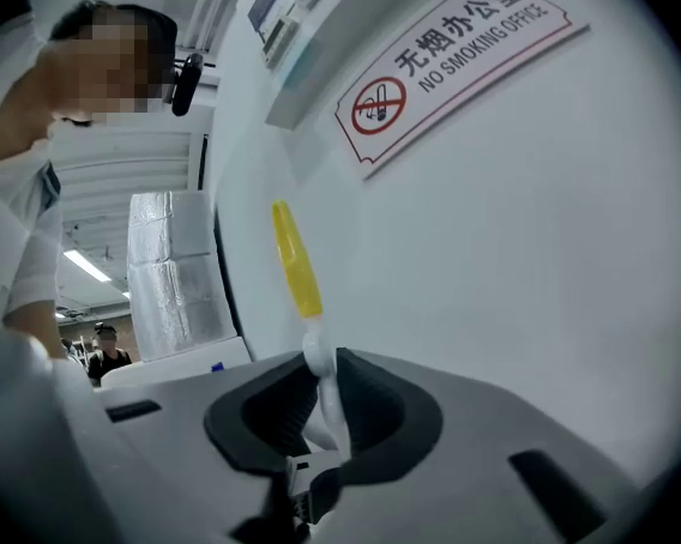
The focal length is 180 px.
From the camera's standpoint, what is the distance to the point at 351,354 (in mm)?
99

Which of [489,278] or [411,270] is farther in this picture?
[411,270]

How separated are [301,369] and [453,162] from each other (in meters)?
0.170

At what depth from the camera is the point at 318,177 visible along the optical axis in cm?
21.7

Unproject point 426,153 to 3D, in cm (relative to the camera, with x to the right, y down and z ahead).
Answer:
(7.0, -9.4, 12.3)

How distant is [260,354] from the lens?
490mm

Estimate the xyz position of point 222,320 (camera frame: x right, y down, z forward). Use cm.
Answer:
(-43.0, 18.4, 57.9)

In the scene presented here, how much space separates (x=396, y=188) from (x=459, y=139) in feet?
0.213

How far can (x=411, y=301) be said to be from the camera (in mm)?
154

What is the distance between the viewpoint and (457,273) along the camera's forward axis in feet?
0.407

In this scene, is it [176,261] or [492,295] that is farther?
[176,261]

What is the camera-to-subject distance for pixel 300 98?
19.3 cm

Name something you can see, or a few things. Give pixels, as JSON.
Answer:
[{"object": "yellow-handled brush", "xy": [296, 259]}]

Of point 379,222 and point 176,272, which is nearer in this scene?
point 379,222

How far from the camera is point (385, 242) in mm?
165

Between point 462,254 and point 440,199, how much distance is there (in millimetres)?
44

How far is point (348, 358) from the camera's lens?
0.093 meters
